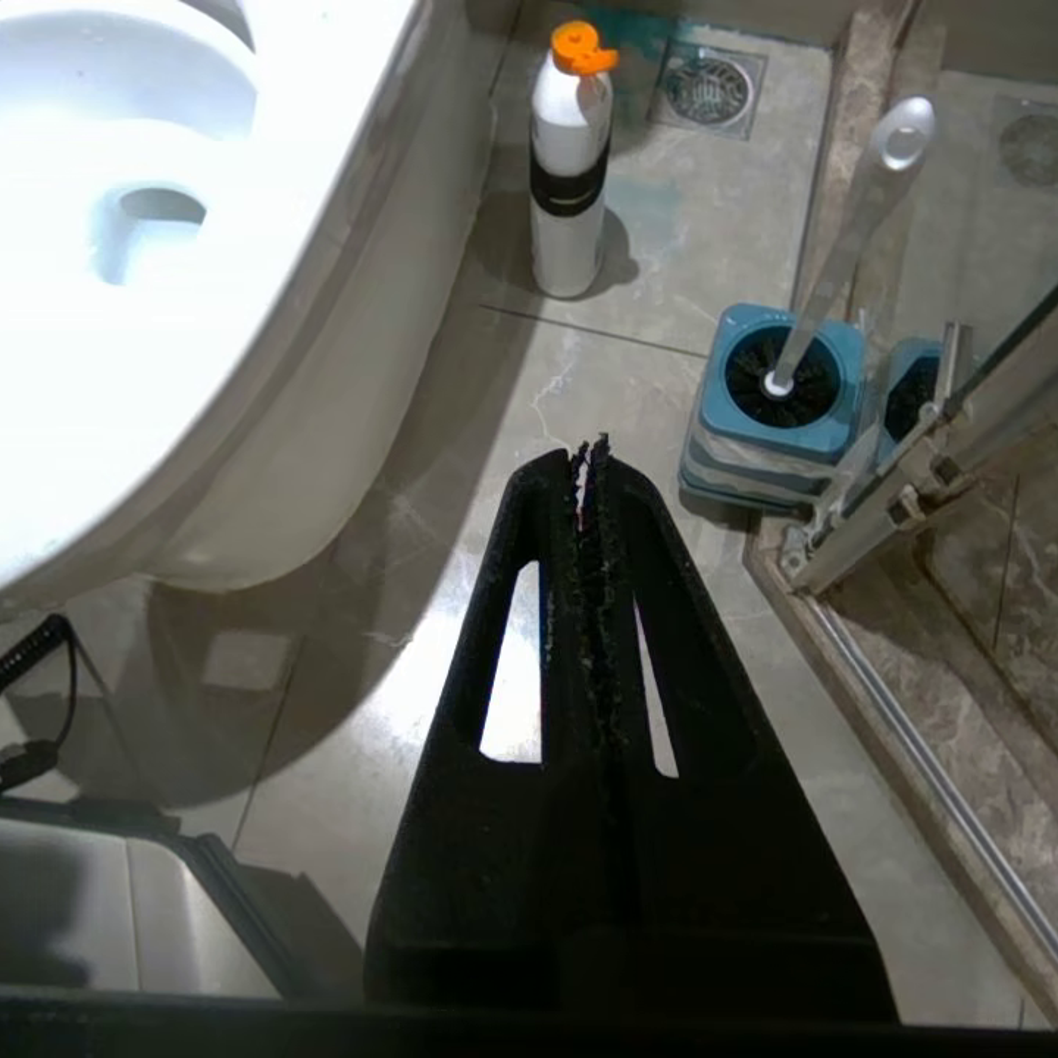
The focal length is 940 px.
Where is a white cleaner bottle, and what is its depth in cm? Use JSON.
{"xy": [573, 97], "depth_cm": 63.4}
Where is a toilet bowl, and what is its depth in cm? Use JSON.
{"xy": [12, 266], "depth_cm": 61.8}
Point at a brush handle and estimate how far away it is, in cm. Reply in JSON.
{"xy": [894, 144], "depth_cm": 39.0}
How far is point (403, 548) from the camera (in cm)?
80.4
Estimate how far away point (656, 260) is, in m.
0.859
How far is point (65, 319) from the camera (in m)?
0.627
